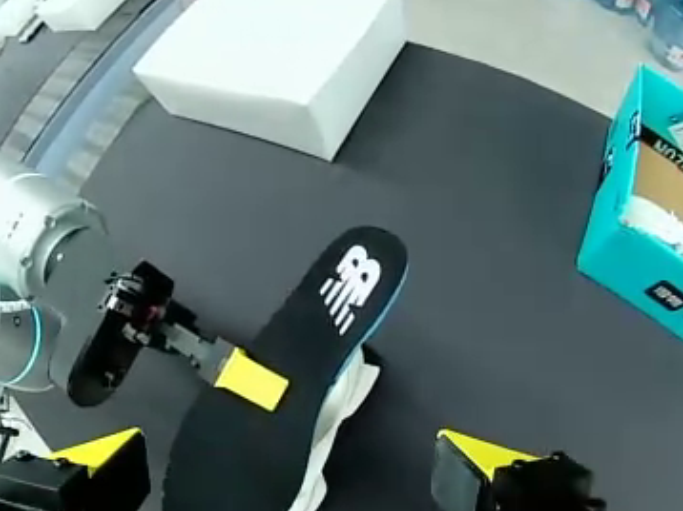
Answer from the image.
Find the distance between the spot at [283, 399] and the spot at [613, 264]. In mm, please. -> 428
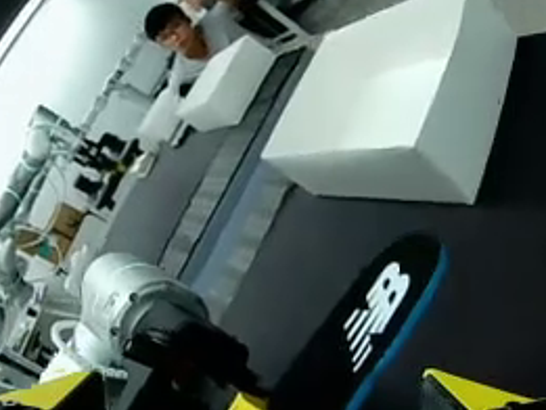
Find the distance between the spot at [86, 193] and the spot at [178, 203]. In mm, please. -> 2675
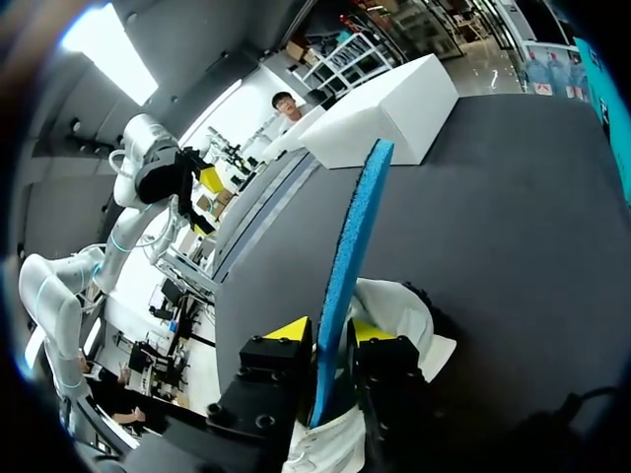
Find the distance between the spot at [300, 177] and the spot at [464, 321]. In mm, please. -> 782
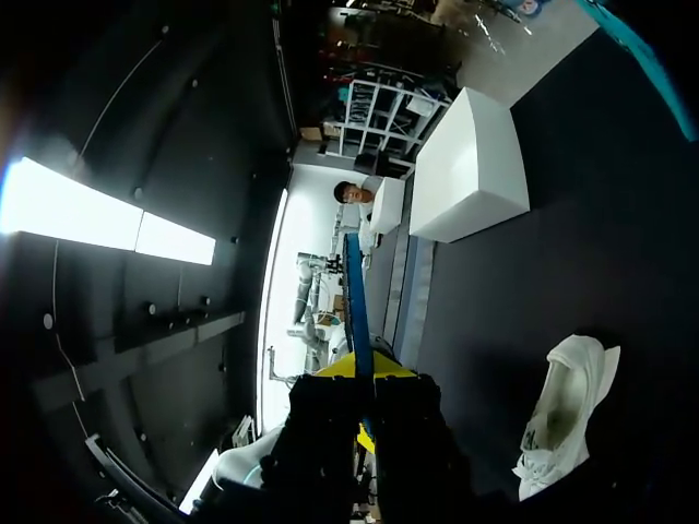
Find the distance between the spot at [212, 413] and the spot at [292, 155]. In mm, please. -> 5892
